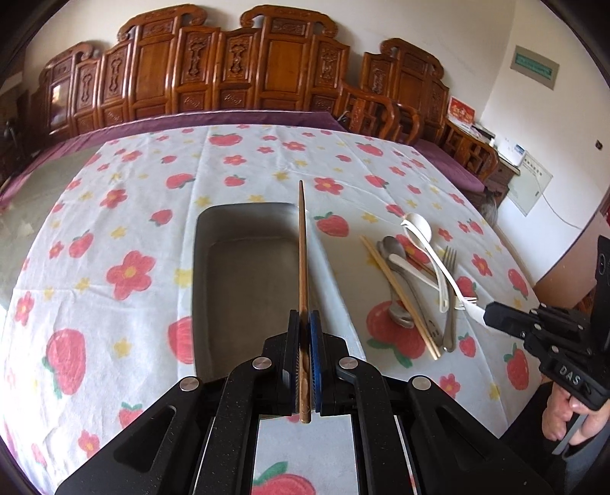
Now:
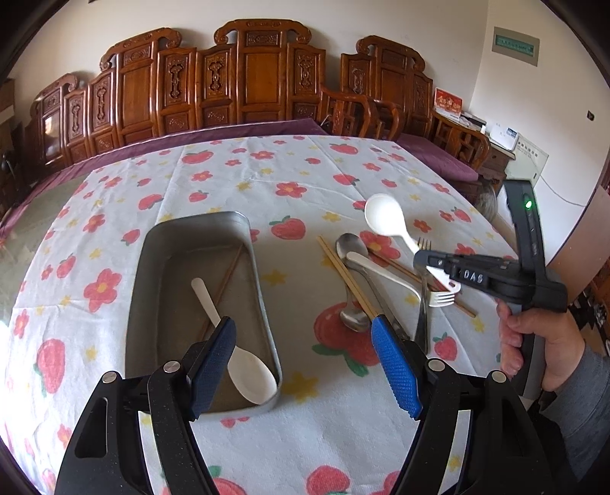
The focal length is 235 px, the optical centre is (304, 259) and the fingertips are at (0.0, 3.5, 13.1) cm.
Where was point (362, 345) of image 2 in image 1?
[406, 340]
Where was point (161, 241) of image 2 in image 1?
[209, 227]
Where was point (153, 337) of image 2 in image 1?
[204, 331]
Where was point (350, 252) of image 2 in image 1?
[392, 254]
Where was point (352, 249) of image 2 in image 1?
[394, 251]
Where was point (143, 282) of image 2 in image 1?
[196, 271]
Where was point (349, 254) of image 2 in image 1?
[391, 256]
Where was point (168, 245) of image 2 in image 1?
[215, 231]
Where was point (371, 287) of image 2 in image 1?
[410, 288]
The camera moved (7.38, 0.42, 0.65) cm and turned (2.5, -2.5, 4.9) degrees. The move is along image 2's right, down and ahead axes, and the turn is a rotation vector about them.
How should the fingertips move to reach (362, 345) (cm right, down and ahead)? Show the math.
Same point in image 1: (406, 340)
Lens distortion: too large to triangulate
Depth by eye ≈ 21.8 cm
Right of the camera ≈ 5.8 cm
Down from the camera ≈ 8.6 cm
From the fingertips = (right, down, depth) - fingertips = (5.8, 8.6, 21.8) - (0.0, 3.5, 13.1) = (5.8, 5.1, 8.7) cm
Between the fingers? no
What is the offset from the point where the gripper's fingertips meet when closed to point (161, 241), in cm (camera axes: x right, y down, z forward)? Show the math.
Same point in image 1: (209, 227)
Lens distortion: too large to triangulate
Depth by eye ≈ 24.0 cm
Right of the camera ≈ -17.0 cm
Down from the camera ≈ -2.0 cm
From the fingertips = (right, down, depth) - fingertips = (-17.0, -2.0, 24.0) - (0.0, 3.5, 13.1) = (-17.0, -5.5, 10.9) cm
Between the fingers? no
